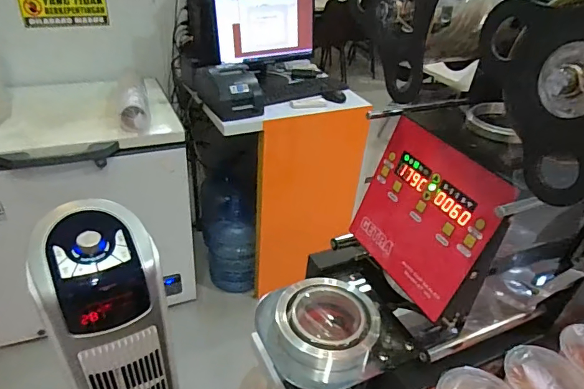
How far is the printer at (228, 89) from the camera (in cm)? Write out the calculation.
Opposite edges: (193, 89), (261, 89)
Physical size ≈ 24.3 cm
Size in the image = 261 − 193 = 68 px
Focal length ≈ 440 px
Distance from the camera = focal length × physical size / size in the image = 440 × 24.3 / 68 = 157.2 cm
